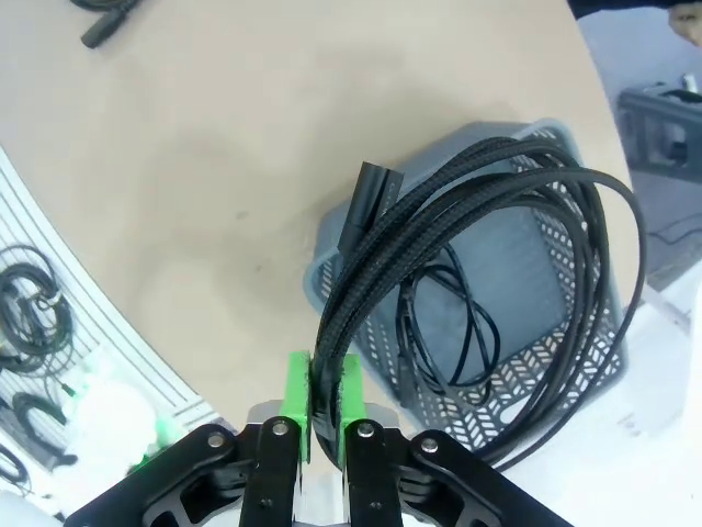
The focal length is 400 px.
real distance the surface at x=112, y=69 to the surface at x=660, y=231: 1960 millimetres
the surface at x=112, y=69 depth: 299 millimetres
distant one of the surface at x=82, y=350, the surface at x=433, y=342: The surface at x=82, y=350
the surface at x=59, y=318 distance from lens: 545 millimetres
